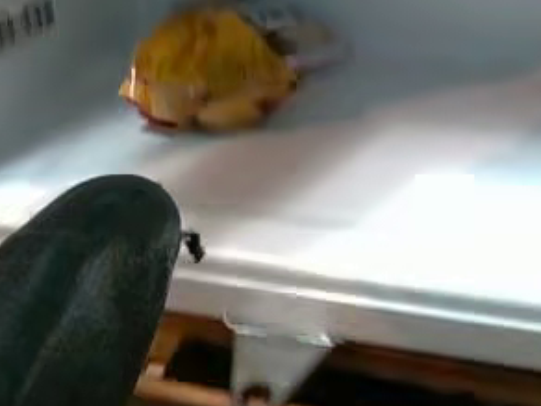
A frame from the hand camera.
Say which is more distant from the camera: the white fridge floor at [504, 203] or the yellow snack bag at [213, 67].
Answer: The yellow snack bag
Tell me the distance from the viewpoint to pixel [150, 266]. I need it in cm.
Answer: 9.5 cm
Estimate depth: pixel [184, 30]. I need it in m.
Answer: 0.392 m
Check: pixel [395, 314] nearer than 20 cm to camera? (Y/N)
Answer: N
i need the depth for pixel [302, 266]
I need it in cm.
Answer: 30.5 cm
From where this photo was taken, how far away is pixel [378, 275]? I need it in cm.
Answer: 29.4 cm
